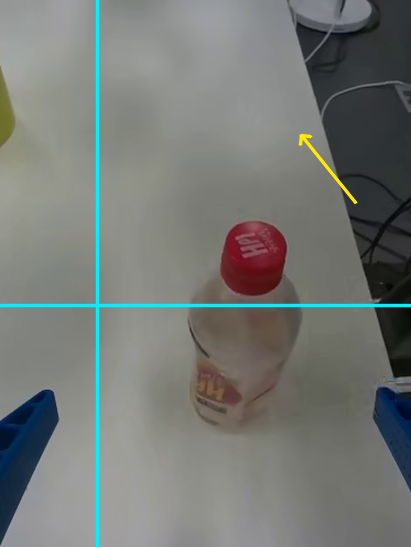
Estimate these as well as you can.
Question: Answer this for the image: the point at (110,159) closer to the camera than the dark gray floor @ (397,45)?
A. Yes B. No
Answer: A

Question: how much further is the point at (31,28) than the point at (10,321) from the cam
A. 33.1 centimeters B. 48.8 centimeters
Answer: A

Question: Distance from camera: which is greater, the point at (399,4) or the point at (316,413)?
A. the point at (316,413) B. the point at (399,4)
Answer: B

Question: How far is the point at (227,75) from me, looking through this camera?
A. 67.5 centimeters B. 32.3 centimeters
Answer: A

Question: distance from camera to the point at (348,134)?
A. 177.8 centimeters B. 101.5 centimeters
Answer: A

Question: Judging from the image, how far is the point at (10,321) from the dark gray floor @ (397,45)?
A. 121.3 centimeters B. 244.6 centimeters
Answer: B

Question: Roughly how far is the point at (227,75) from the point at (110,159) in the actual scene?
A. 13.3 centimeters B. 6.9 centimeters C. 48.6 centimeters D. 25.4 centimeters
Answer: D

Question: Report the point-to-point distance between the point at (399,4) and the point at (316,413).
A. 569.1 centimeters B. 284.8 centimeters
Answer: B

